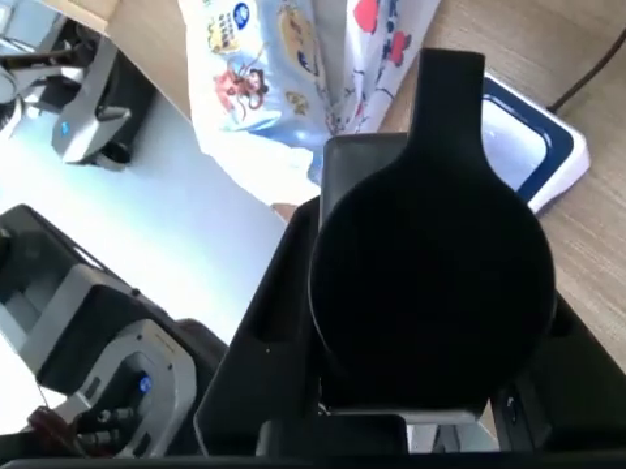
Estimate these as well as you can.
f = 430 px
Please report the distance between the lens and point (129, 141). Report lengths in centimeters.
179.5 centimeters
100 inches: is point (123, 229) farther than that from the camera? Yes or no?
No
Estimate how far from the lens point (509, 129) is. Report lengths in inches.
10.8 inches
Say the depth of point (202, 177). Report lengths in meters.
1.566 meters
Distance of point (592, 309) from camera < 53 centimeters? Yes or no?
Yes
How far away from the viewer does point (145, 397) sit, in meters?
0.475 meters
